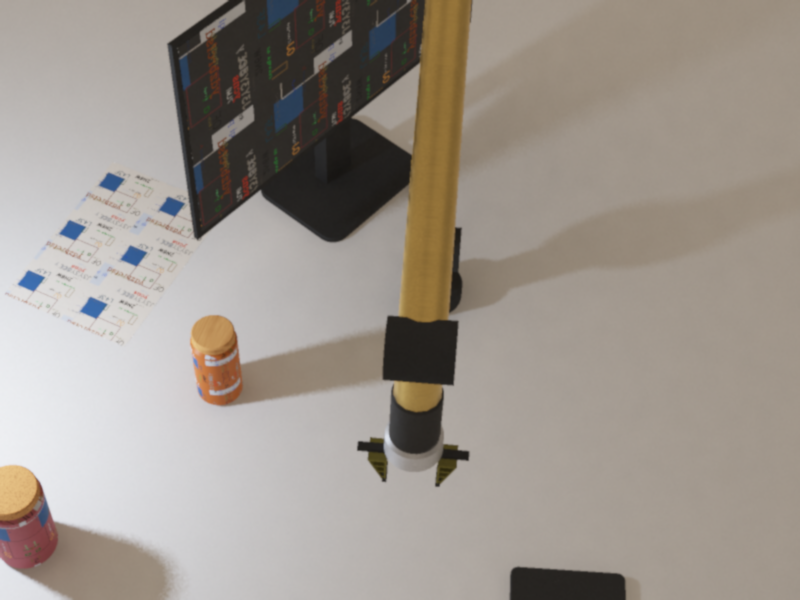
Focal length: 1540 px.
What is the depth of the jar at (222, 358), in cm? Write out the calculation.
True size ≈ 6.2 cm
Opposite edges: (193, 362), (239, 357)
Size in pixels = √((239 − 193)² + (362 − 357)²) = 46 px
Depth = focal length × true size / size in pixels = 1540 × 6.2 / 46 = 207.6 cm
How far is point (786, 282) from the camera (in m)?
2.325
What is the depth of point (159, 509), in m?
2.072
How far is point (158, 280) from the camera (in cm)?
230.5
